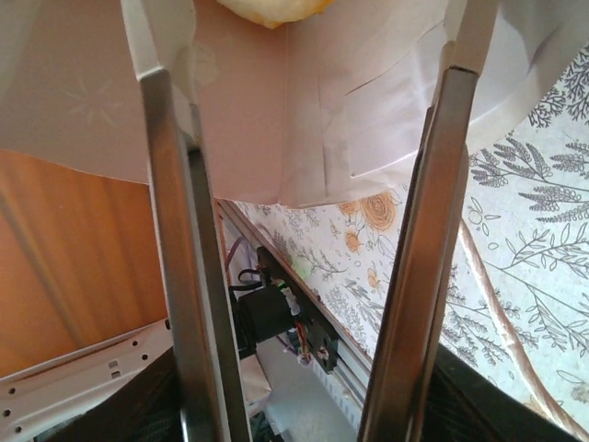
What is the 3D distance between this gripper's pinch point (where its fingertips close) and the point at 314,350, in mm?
358

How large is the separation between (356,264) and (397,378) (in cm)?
25.4

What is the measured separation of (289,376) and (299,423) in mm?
96

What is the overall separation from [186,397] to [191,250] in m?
0.027

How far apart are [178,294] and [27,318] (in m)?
0.740

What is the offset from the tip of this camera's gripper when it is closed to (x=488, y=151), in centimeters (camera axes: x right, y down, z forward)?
(9.3, -6.8, 8.0)

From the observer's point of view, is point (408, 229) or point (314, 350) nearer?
point (408, 229)

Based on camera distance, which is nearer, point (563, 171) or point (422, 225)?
point (422, 225)

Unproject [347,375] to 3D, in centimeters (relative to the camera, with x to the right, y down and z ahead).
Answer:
(5.7, 16.6, 39.4)

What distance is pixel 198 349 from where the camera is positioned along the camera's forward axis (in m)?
0.066

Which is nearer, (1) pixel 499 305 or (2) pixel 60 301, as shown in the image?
(1) pixel 499 305

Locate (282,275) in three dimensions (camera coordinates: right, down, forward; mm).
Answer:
(-17, 68, 476)

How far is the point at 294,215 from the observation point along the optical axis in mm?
409

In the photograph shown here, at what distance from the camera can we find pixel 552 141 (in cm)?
14.8

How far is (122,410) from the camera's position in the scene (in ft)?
0.201

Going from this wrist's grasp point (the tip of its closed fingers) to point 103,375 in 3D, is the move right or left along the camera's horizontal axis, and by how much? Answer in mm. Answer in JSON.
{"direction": "left", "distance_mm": 192}

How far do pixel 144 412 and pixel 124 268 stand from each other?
690mm

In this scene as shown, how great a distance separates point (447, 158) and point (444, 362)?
4.4 cm

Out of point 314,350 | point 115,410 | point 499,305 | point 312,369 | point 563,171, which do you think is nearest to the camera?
point 115,410

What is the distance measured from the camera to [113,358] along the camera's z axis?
0.360m

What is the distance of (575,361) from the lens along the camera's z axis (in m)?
0.166

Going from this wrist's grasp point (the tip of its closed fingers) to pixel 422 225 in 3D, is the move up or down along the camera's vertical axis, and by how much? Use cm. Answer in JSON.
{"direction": "up", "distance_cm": 3.2}

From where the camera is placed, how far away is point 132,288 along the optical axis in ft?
2.346

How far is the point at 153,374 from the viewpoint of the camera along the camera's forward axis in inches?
2.87

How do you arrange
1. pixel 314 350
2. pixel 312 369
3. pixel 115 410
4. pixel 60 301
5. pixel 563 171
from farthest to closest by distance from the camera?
pixel 60 301
pixel 312 369
pixel 314 350
pixel 563 171
pixel 115 410

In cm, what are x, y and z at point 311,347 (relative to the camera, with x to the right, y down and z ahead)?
(1.9, 15.2, 44.1)

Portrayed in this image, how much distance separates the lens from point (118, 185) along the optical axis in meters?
0.604
